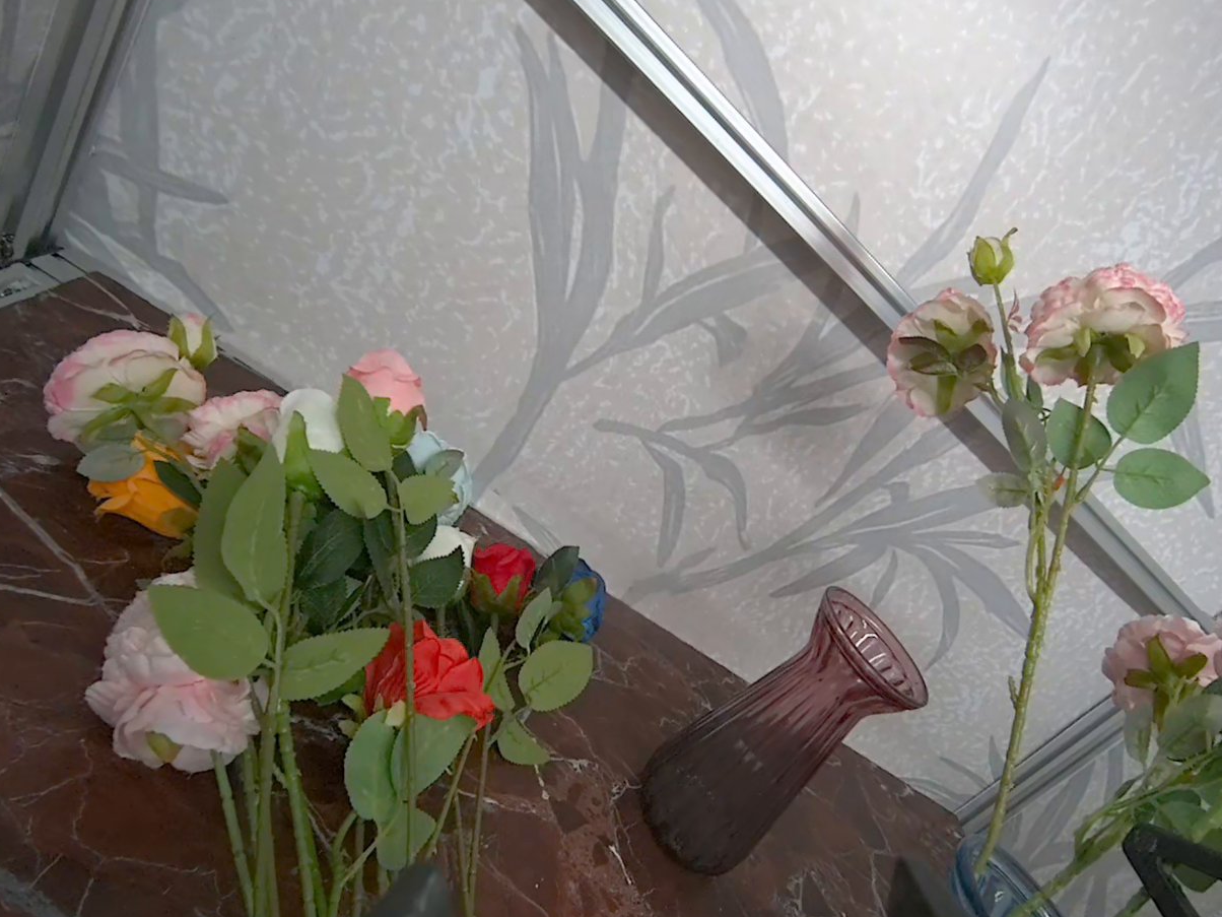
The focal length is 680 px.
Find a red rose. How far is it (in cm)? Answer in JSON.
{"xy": [450, 696], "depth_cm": 38.2}
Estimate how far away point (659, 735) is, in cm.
61.3
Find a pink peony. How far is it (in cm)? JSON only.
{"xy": [179, 717], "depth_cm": 28.7}
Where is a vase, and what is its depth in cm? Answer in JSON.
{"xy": [734, 768], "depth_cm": 49.6}
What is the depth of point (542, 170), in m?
0.56
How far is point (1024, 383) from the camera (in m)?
0.42
